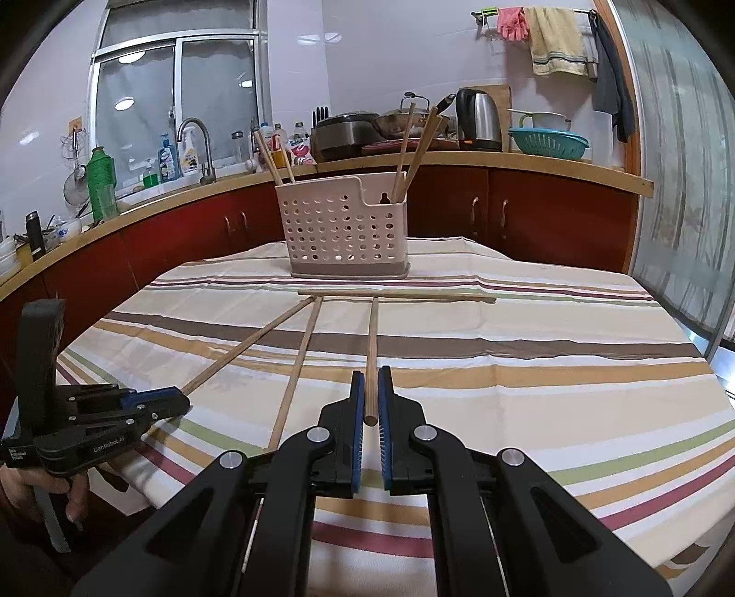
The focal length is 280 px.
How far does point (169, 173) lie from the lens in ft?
3.32

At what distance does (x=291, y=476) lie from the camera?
0.203 feet

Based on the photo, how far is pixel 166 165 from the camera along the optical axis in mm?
985

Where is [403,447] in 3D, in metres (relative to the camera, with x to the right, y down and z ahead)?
(0.010, 0.042, 0.078)

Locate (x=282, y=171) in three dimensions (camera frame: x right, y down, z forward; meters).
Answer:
(-0.330, -0.519, 0.939)

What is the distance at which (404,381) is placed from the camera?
0.715 feet

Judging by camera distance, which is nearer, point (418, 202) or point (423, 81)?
point (418, 202)

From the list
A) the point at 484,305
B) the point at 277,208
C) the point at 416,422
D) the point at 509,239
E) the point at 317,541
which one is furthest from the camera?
the point at 277,208

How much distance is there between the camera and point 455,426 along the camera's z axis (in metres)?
0.17

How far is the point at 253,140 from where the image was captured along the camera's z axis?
1.23 meters

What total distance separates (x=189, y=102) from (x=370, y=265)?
1638 millimetres

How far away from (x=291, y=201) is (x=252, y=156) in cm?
121.0

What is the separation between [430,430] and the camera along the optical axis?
81 millimetres

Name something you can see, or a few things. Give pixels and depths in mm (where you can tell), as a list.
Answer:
- holder [342,230]: 371 mm
- chopstick [372,349]

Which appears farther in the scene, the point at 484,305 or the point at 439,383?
the point at 484,305

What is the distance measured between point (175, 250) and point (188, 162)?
758mm

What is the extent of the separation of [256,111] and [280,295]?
1.65 metres

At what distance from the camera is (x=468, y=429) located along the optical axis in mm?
170
